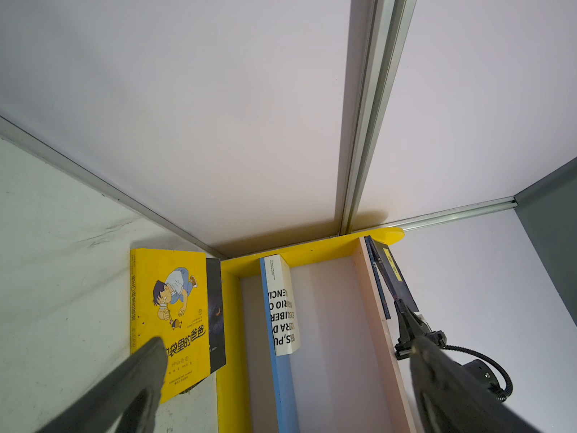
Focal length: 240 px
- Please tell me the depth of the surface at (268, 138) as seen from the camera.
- It's 35.5 centimeters away.
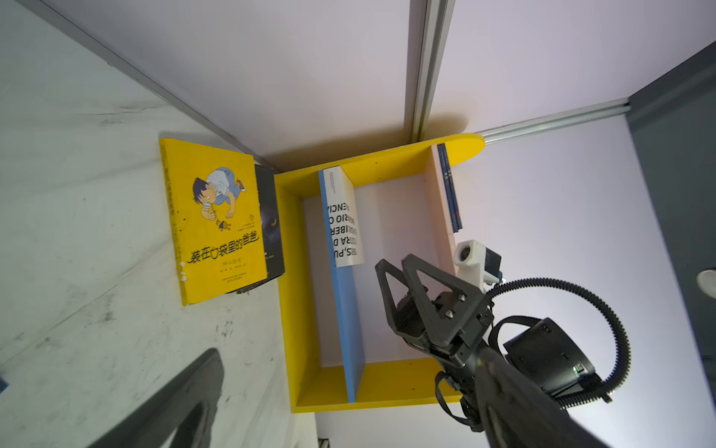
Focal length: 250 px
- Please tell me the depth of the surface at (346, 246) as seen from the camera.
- It's 57.3 centimeters away.
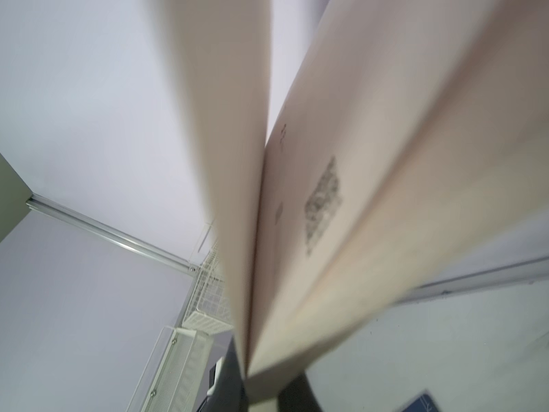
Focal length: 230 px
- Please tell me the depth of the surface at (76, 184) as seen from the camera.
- It's 52.7 centimeters away.
